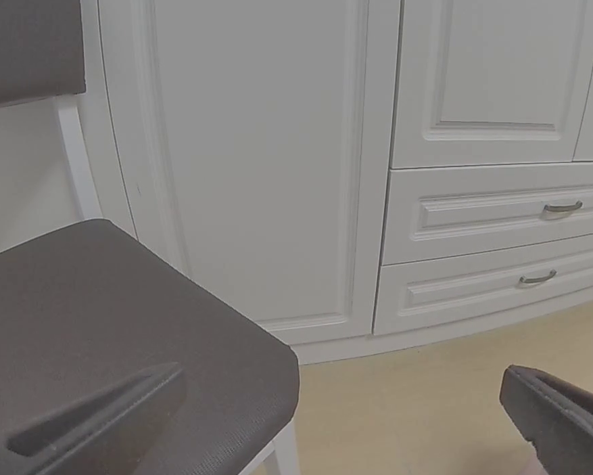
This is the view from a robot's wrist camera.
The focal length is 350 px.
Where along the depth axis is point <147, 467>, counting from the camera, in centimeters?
17 cm
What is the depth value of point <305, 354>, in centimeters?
73 cm
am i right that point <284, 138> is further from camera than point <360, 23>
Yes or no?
Yes
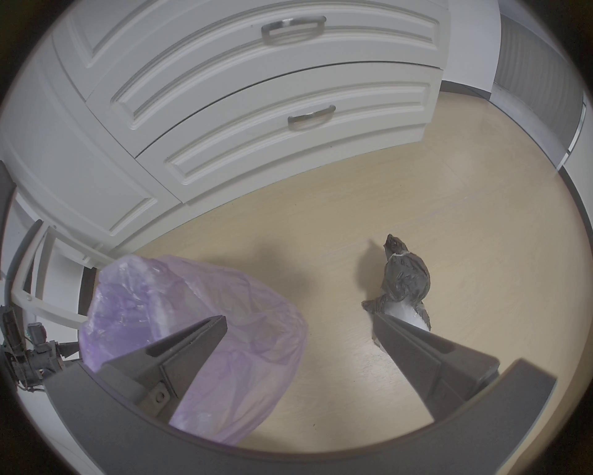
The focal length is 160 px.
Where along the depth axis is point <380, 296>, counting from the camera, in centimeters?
25 cm
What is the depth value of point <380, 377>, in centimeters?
21 cm
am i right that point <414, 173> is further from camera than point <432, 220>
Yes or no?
Yes
